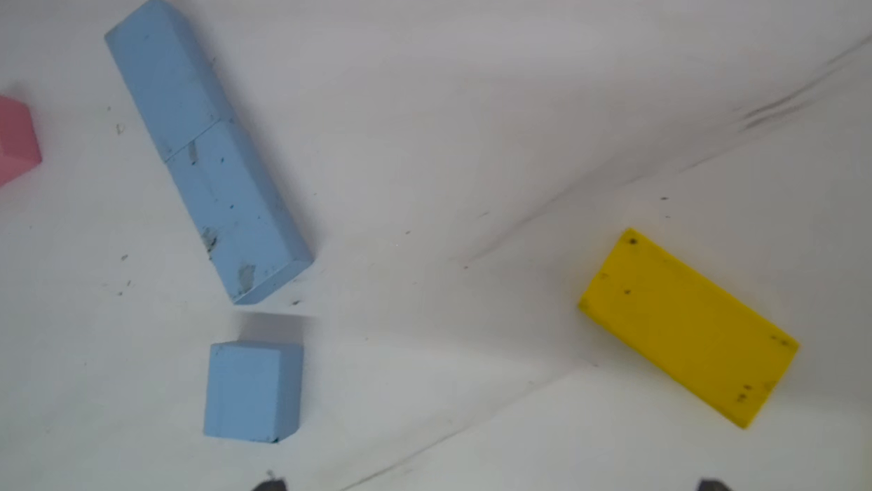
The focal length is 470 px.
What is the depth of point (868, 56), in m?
0.162
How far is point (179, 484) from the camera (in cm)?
18.2
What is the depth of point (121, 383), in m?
0.190
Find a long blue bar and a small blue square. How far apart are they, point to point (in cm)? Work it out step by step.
Long blue bar: pixel (209, 148), depth ≈ 17.8 cm
Small blue square: pixel (253, 389), depth ≈ 16.6 cm
Difference across the image ≈ 8.5 cm
Depth difference = 17.8 - 16.6 = 1.2 cm
Distance = sqrt(difference across the image^2 + depth difference^2) = sqrt(8.5^2 + 1.2^2) = 8.6 cm
